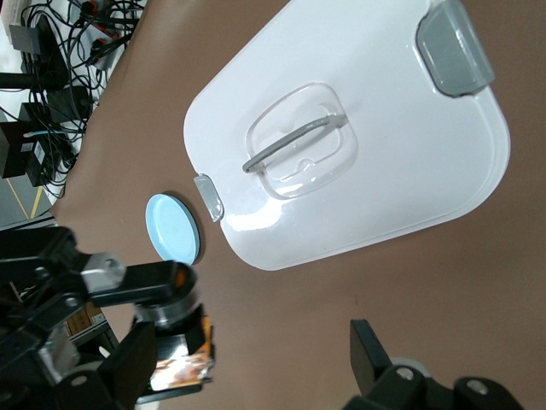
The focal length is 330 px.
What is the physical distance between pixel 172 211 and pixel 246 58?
0.466 metres

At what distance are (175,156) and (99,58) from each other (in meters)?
0.312

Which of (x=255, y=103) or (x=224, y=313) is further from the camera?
(x=224, y=313)

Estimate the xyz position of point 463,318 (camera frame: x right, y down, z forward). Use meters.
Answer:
(0.247, 0.146, 0.428)

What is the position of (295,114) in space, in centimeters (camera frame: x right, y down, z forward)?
(2.1, -9.3, 33.4)

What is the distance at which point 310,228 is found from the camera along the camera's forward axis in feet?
1.183

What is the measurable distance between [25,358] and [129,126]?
61.3 cm

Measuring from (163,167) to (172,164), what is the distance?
3.7 cm

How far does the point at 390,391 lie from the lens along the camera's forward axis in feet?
0.313

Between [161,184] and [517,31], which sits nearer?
[517,31]

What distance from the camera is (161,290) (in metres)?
0.289

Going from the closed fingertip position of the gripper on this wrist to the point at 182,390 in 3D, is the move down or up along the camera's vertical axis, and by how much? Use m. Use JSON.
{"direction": "down", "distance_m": 0.121}

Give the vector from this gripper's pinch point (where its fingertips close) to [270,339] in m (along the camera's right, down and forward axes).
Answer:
(0.001, 0.211, 0.508)

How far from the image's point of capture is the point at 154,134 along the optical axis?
0.719 meters

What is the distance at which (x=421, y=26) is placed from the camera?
0.243 metres

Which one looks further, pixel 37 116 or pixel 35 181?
pixel 35 181

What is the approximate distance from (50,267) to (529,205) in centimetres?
47.2

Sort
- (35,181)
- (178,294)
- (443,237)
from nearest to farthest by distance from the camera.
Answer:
1. (178,294)
2. (443,237)
3. (35,181)

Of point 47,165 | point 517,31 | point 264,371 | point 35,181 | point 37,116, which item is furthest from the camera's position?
point 35,181

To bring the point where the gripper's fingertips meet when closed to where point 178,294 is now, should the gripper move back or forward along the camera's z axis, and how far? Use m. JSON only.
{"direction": "forward", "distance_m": 0.135}

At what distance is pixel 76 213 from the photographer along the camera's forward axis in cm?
108.9

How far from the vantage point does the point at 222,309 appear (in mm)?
743

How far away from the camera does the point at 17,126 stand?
40.32 inches

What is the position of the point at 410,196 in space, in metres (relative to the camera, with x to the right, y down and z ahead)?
(0.118, -0.009, 0.287)

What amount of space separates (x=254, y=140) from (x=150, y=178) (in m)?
0.482

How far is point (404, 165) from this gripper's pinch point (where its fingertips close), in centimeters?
19.5

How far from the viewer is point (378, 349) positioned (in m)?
0.120
